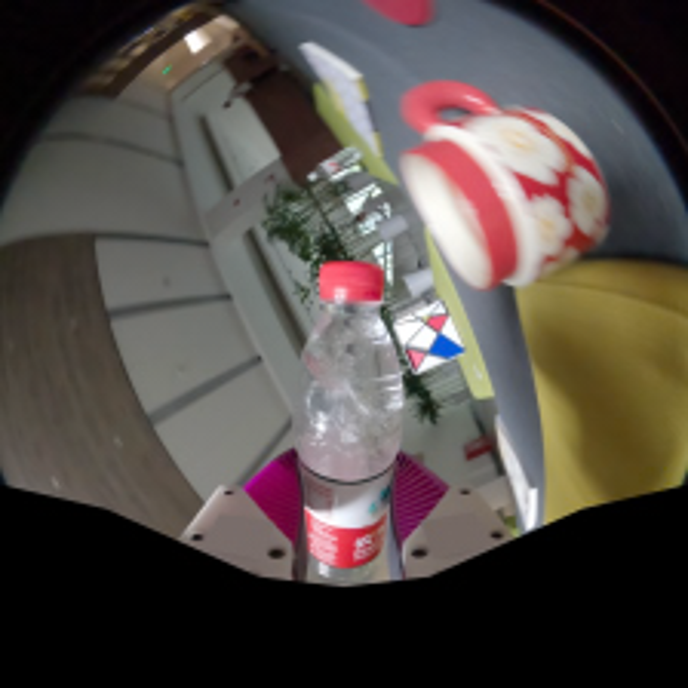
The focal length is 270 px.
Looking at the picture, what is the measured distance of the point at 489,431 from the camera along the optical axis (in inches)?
177.21

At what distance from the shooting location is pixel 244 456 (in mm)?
3072

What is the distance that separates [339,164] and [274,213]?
3291 millimetres

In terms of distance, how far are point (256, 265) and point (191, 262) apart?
2.049m

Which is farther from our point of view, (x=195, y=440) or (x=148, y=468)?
(x=195, y=440)

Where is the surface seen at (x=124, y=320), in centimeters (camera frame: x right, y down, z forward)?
(-235.4, -23.6, 212.4)

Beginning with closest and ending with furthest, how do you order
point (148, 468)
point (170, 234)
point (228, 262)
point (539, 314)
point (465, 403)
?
point (539, 314) → point (148, 468) → point (170, 234) → point (228, 262) → point (465, 403)

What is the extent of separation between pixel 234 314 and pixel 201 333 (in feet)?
3.261

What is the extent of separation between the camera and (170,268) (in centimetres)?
308.4

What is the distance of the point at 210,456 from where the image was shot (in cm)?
257.4

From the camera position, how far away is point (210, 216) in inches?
162.31

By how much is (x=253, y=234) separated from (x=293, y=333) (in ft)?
8.496

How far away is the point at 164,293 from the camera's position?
2859 mm

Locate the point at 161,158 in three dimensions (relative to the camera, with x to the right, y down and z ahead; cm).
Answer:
(-356.3, -359.4, 321.7)

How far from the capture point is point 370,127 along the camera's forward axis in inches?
17.78

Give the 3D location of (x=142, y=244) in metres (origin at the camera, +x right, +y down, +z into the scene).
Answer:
(-2.717, -1.332, 2.644)

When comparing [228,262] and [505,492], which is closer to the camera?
[505,492]

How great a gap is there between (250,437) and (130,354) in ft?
6.399

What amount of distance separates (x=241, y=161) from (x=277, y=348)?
647.4cm

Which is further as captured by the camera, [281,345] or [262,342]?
[281,345]

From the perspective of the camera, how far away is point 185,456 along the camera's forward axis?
225.4 centimetres

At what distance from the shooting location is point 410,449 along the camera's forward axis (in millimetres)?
5952

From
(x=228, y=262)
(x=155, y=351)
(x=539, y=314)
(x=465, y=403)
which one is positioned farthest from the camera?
(x=465, y=403)
